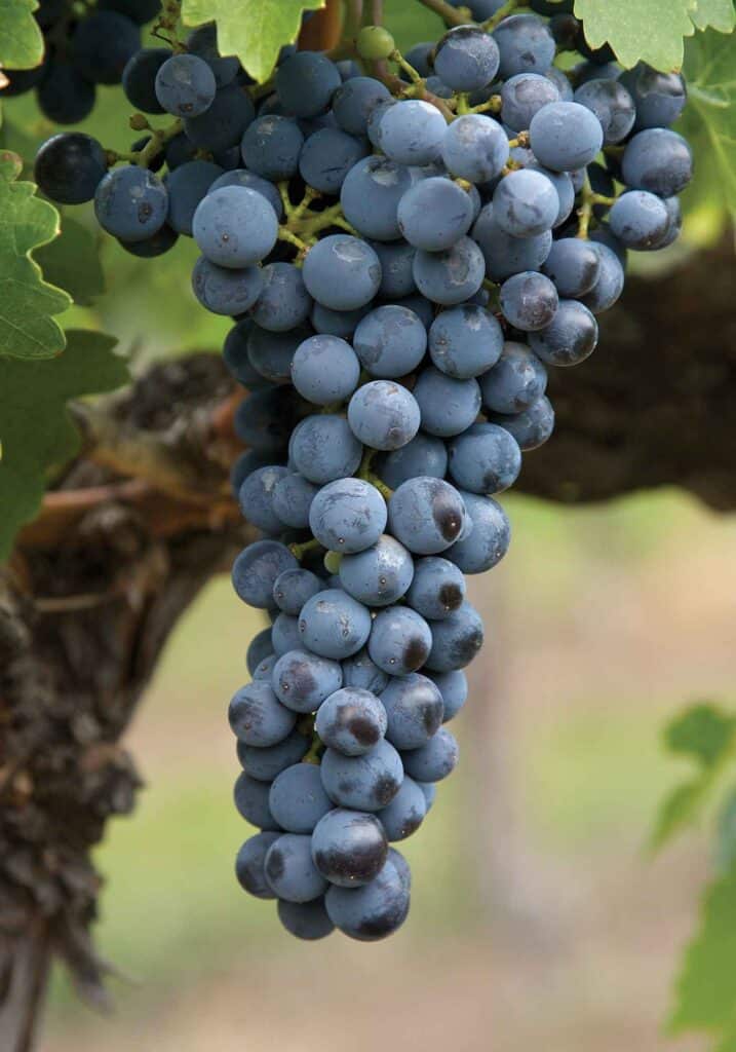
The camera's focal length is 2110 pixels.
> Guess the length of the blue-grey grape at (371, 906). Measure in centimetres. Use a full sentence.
At its longest, the blue-grey grape at (371, 906) measures roughly 1.3 cm.
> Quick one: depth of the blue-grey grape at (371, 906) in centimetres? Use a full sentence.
Looking through the camera, the blue-grey grape at (371, 906) is about 33.4 cm away.
